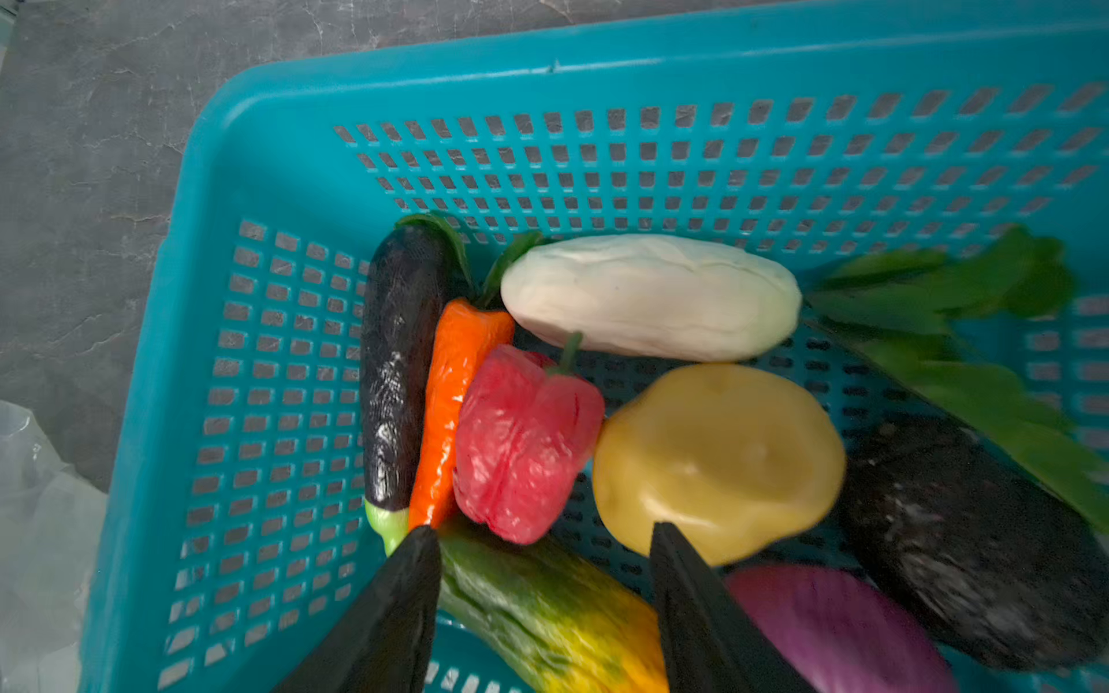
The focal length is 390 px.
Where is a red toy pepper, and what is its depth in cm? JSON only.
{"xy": [533, 412], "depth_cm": 15.1}
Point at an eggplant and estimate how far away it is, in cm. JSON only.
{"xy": [413, 263], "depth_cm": 19.3}
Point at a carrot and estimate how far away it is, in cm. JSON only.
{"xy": [471, 330], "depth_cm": 18.6}
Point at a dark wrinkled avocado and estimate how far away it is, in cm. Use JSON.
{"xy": [968, 544], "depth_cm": 11.8}
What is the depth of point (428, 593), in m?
0.090
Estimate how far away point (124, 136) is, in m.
0.323
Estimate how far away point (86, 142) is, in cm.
33.4
